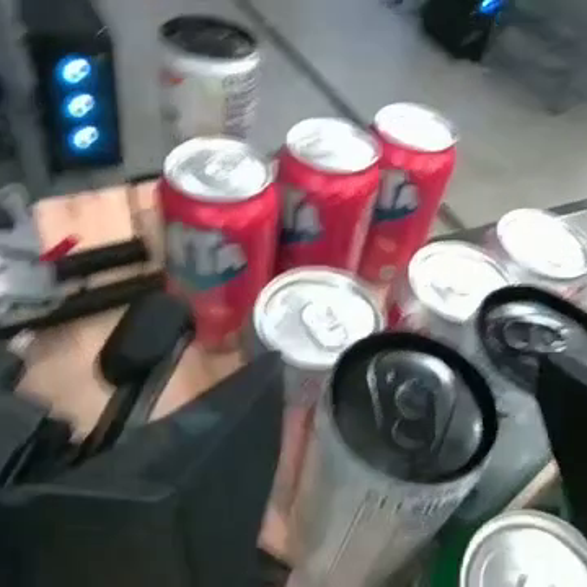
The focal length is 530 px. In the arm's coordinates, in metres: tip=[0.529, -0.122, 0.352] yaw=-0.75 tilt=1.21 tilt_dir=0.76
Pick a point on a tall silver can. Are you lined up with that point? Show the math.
Tall silver can: at (403, 431)
Spot straight below the gripper: (365, 540)
Error right in the picture ≈ 0.005 m
Error up in the picture ≈ 0.018 m
Picture right, in the arm's axes = (cos(yaw), sin(yaw)) = (cos(-0.75), sin(-0.75)) = (0.732, -0.682)
Picture up, in the arm's axes = (-sin(yaw), cos(yaw)) = (0.682, 0.732)
Move = error right × picture right + error up × picture up = 0.005 × (0.732, -0.682) + 0.018 × (0.682, 0.732) = (0.016, 0.010) m
Target = tip + move = (0.529, -0.122) + (0.016, 0.010) = (0.545, -0.112) m
Distance to move = √(0.016² + 0.010²) = 0.019 m
Lined up (within 0.02 m)? 0.019 < 0.02, so yes
